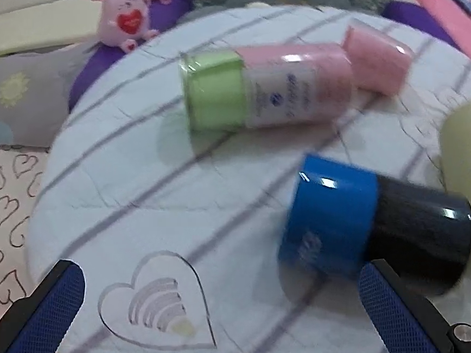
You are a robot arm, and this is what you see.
**Question:** Sorting the image centre and the pink roll by x ascending, which comes first, the centre or the object?
A. the object
B. the centre
**Answer:** B

**Question:** Suppose the planner flips the frame vertically. Which side, left or right, holds the pink roll?
A. right
B. left
**Answer:** A

**Question:** Because of the blue-capped dark jar @ (374, 223), which side of the frame is the risky lane, left or right?
A. left
B. right
**Answer:** B

**Question:** With only the camera's flash as light, would the pink roll receive more flash light than the blue-capped dark jar @ (374, 223)?
A. yes
B. no
**Answer:** B

**Question:** Would a depth camera at this viewpoint give the blue-capped dark jar @ (374, 223) a greater depth reading than the pink roll?
A. yes
B. no
**Answer:** B

**Question:** From the camera's view, which side of the green-and-pink jar @ (265, 87) should I push, right or left, to slide it toward the blue-capped dark jar @ (374, 223)?
A. left
B. right
**Answer:** A

